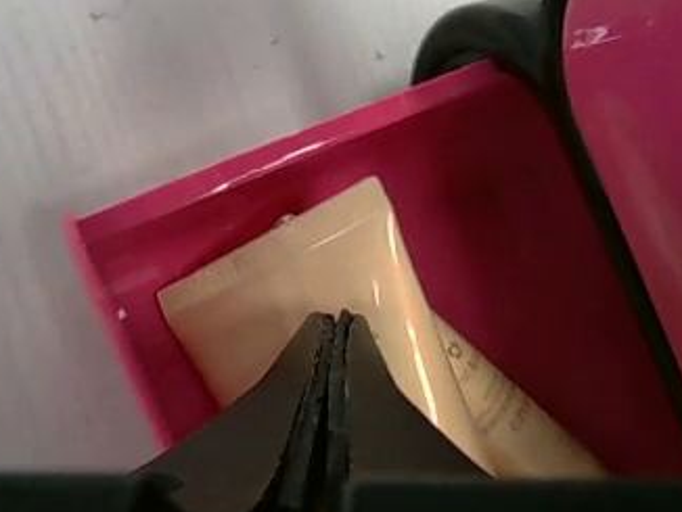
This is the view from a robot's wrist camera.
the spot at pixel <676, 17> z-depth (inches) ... 4.4
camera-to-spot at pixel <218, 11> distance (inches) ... 7.6
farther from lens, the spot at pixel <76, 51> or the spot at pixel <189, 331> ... spot at pixel <76, 51>
